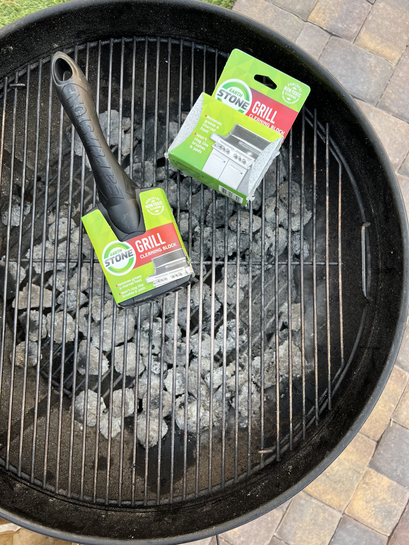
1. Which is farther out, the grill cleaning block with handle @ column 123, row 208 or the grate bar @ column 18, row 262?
Of the pair the grill cleaning block with handle @ column 123, row 208 and the grate bar @ column 18, row 262, the one farther out is the grate bar.
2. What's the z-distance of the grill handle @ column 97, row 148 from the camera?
From where the picture was taken, the grill handle @ column 97, row 148 is about 49.0 cm away.
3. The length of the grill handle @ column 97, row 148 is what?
End to end, the grill handle @ column 97, row 148 spans about 19.2 cm.
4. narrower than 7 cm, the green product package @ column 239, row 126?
No
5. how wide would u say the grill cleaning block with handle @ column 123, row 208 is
The grill cleaning block with handle @ column 123, row 208 is roughly 9.2 cm across.
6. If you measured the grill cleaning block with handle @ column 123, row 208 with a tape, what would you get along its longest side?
From one end to the other, the grill cleaning block with handle @ column 123, row 208 is roughly 28.8 cm.
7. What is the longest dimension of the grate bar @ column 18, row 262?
Taking its longest dimension, the grate bar @ column 18, row 262 measures about 49.0 cm.
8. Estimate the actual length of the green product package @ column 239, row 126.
The longest visible dimension of the green product package @ column 239, row 126 is 15.1 cm.
